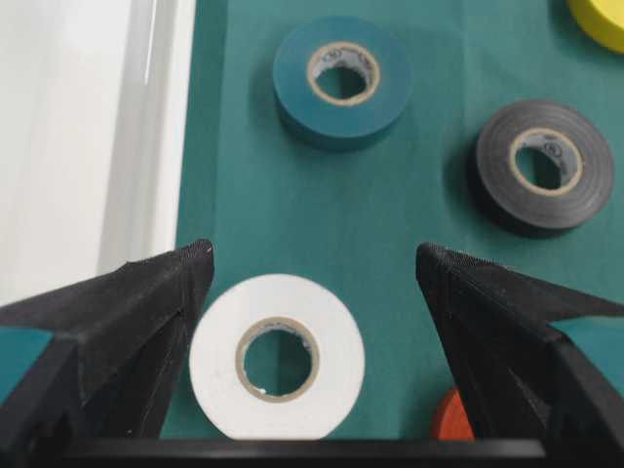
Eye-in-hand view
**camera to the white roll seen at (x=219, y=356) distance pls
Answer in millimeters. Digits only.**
266

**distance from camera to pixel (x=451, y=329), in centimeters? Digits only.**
14.2

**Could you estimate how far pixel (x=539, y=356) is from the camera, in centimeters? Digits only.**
9.3

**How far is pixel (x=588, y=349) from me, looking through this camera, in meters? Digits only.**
0.090

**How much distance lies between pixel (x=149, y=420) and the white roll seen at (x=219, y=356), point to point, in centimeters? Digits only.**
14.3

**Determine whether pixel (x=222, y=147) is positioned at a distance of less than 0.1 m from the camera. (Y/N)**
N

